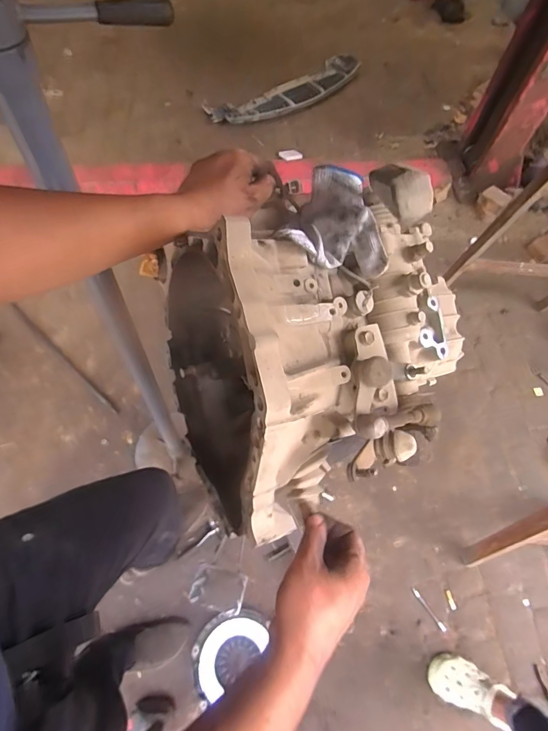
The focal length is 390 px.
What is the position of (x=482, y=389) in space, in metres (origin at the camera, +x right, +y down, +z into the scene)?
(0.811, 0.094, 1.525)

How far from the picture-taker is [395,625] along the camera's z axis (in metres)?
1.150

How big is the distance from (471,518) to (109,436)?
1.257m

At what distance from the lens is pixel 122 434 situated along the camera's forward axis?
1.418 meters

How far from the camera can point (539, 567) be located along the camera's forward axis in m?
1.215

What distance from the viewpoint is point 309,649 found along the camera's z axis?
1.114 ft

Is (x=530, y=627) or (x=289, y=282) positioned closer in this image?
(x=289, y=282)

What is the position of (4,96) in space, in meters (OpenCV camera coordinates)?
(-0.237, -0.236, 0.345)

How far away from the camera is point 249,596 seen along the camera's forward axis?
1165 millimetres

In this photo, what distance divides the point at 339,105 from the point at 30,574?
270.4 cm

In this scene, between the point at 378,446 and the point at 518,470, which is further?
the point at 518,470

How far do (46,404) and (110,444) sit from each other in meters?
0.278

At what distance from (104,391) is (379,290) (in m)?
1.279

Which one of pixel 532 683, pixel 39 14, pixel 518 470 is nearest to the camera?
pixel 39 14

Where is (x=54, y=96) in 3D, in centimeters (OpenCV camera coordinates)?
(-121.9, -149.5, 218.1)

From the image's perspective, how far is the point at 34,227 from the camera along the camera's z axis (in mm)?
320

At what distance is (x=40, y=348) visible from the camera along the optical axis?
59.98 inches

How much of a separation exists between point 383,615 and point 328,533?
0.948m

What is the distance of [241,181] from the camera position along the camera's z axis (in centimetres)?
44.6

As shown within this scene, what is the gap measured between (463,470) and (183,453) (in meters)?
0.973

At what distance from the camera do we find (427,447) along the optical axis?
1.534 ft

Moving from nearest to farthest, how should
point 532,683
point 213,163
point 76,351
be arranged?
point 213,163, point 532,683, point 76,351

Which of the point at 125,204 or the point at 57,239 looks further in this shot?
the point at 125,204
